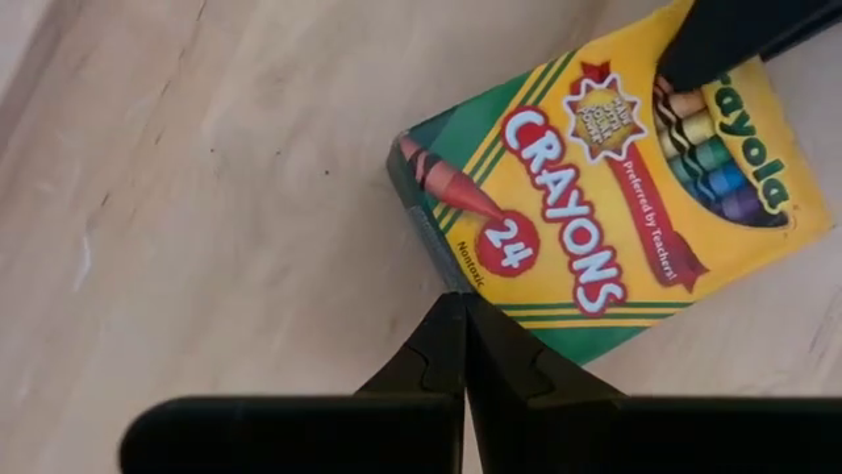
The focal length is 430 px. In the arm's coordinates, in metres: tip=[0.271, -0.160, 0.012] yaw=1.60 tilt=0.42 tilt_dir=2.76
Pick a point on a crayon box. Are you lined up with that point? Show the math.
Crayon box: pixel (603, 191)
Going straight down, the gripper lands at: (442, 304)
Error right in the image ≈ 0.032 m
Error up in the image ≈ 0.030 m
Image right, in the arm's axes = (cos(yaw), sin(yaw)) = (cos(1.60), sin(1.60)) = (-0.029, 1.000)
Image up, in the arm's axes = (-sin(yaw), cos(yaw)) = (-1.000, -0.029)
Move = error right × image right + error up × image up = 0.032 × (-0.029, 1.000) + 0.030 × (-1.000, -0.029) = (-0.031, 0.031) m
Target = tip + move = (0.271, -0.160) + (-0.031, 0.031) = (0.240, -0.129) m
Length of the move = √((-0.031)² + 0.031²) = 0.044 m
Lined up (within 0.02 m)? 0.044 ≥ 0.02, so no
